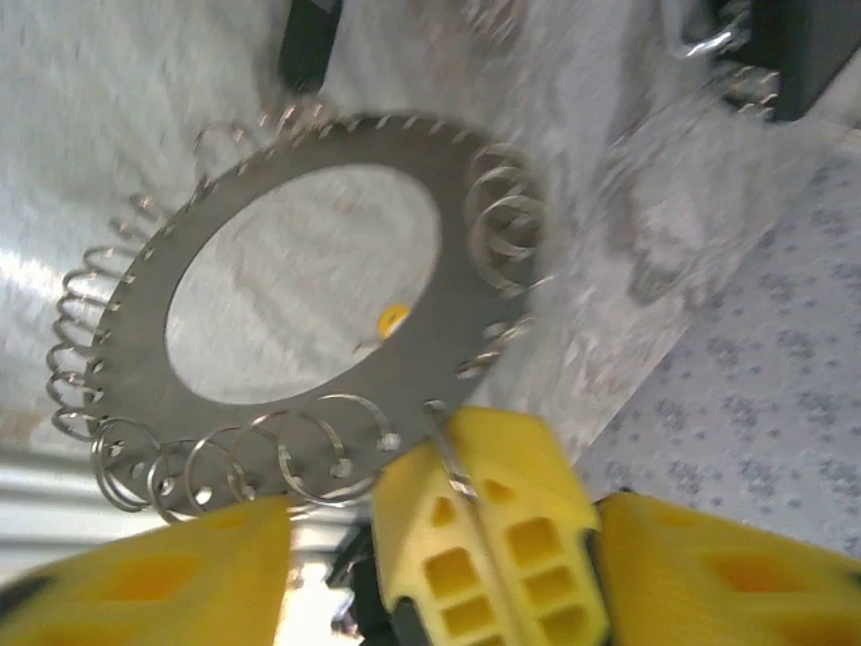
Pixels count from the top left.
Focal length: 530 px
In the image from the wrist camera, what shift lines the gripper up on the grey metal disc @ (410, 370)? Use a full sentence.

Depth aside, aligning with the grey metal disc @ (410, 370) needs a move of 0.7 cm left and 1.2 cm up.

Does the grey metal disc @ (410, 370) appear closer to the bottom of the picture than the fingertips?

No.

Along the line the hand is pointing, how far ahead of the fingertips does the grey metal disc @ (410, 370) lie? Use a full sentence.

The forward distance from the fingertips along the gripper's pointing direction to the grey metal disc @ (410, 370) is 3.2 cm.

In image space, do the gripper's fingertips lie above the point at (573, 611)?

Yes.

